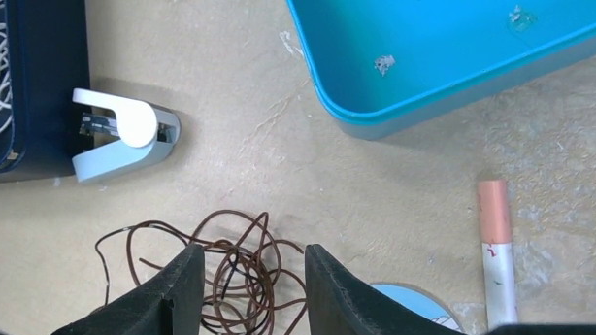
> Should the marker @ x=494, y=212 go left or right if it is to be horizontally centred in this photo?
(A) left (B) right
A
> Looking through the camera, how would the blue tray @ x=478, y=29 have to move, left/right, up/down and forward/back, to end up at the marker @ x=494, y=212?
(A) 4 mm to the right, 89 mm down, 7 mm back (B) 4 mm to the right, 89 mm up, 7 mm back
A
